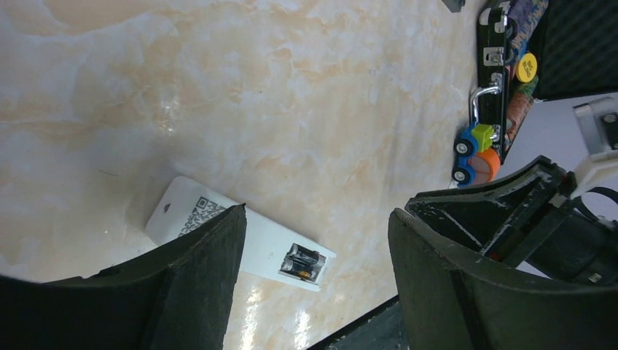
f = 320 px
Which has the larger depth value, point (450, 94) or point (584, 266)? point (450, 94)
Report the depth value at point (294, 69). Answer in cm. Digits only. 20.7
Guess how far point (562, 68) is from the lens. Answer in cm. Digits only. 61.0
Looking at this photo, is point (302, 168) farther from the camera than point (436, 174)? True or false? False.
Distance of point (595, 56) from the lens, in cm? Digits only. 57.7
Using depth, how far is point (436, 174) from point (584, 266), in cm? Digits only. 22.9
